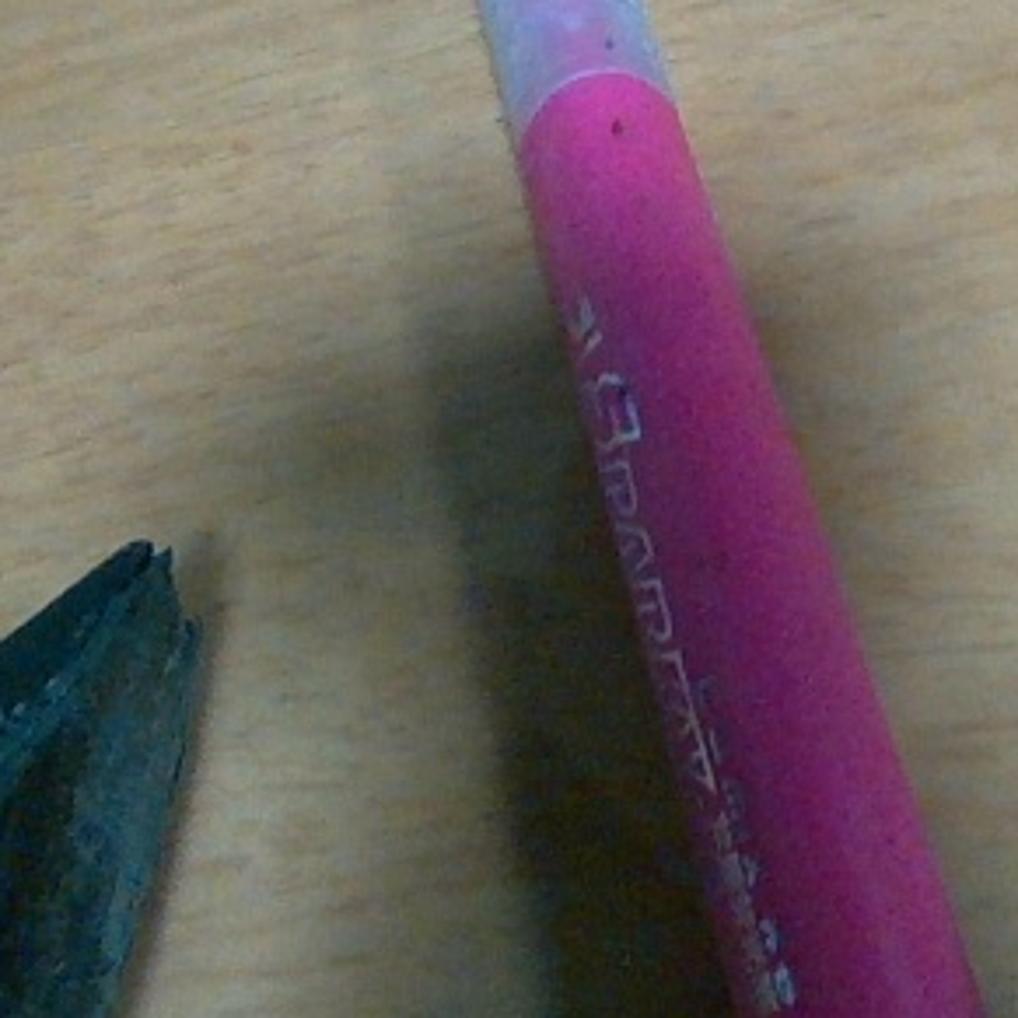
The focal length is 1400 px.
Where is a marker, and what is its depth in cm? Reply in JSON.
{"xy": [694, 519], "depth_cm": 9.2}
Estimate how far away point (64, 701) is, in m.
0.082
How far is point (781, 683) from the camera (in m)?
0.086
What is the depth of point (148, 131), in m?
0.137
